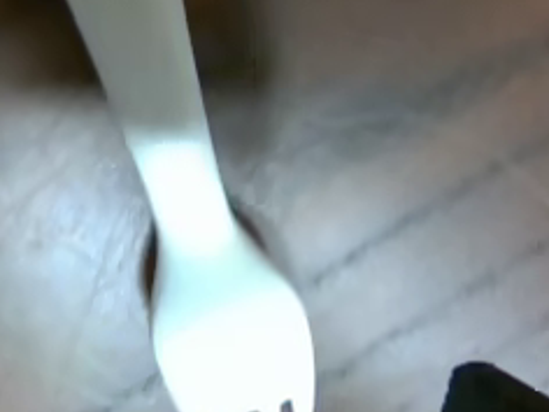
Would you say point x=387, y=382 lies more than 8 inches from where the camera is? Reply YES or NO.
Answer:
NO
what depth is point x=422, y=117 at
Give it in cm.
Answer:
13.2 centimetres from the camera.
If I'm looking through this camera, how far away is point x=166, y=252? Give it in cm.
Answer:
The camera is 12.8 centimetres from point x=166, y=252.
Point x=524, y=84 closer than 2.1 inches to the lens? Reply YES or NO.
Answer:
NO
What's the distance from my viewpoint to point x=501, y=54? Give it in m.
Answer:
0.131 metres from the camera.
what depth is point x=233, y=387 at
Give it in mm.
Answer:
Looks like 137 millimetres.
